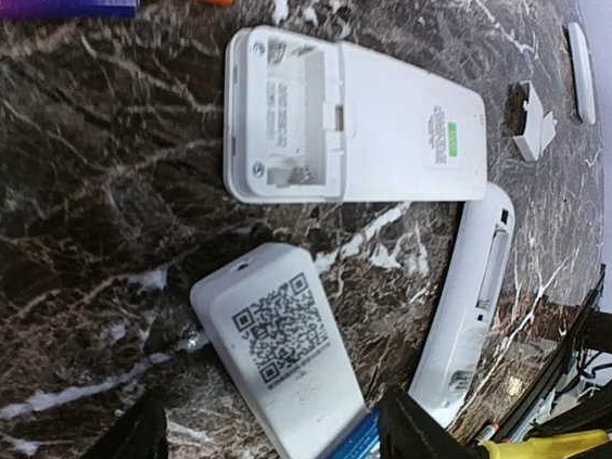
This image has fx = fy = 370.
1. Would turning the camera left swing it toward or away from the purple battery at (34,0)?
toward
2. Which way should the purple battery at (34,0) slide to get closer to the centre of the photo, right or left?
right
